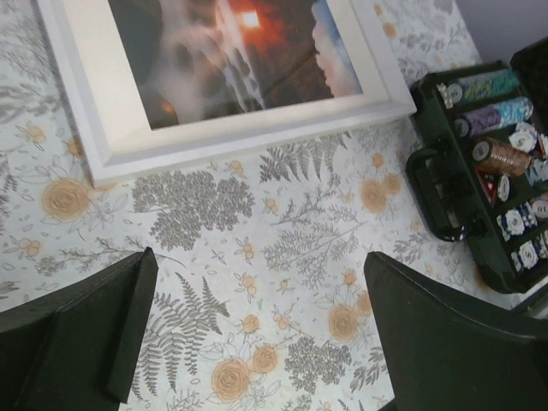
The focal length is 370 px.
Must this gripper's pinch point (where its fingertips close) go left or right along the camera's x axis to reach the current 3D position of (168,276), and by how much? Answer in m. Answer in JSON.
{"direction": "left", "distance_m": 0.100}

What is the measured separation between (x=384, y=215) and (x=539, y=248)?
0.258 m

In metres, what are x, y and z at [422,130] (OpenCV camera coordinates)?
(0.224, -0.113, 0.560)

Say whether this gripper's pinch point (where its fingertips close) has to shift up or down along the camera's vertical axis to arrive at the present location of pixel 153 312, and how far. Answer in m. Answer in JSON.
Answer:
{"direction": "down", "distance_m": 0.082}

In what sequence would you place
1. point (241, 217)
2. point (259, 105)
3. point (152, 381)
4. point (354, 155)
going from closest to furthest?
point (152, 381) → point (241, 217) → point (259, 105) → point (354, 155)

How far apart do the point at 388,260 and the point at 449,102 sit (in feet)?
1.585

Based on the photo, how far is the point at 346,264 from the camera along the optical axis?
1.497 ft

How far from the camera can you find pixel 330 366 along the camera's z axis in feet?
1.359

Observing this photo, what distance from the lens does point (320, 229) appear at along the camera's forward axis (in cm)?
45.2

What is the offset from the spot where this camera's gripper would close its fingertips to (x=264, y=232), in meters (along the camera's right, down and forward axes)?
(-0.006, 0.010, 0.270)

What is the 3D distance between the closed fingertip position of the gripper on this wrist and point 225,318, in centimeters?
25.2

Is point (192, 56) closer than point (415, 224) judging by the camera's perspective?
Yes

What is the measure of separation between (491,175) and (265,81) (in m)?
0.352

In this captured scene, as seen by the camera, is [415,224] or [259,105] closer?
[259,105]

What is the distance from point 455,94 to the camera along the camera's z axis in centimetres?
54.0

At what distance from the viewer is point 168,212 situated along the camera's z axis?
14.90 inches

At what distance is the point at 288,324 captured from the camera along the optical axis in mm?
405

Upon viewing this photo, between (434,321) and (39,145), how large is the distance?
0.374 meters

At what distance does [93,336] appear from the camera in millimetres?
93

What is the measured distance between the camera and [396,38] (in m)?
0.600

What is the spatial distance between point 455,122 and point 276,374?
1.377ft

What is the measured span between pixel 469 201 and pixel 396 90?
0.647 feet

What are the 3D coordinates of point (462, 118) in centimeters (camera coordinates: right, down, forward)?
(26.7, -12.3, 52.5)

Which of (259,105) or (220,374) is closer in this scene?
(220,374)

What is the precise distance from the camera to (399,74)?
0.577 m

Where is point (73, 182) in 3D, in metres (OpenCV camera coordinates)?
(-0.193, -0.022, 0.347)

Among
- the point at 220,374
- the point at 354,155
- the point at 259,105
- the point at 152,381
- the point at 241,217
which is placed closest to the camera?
the point at 152,381
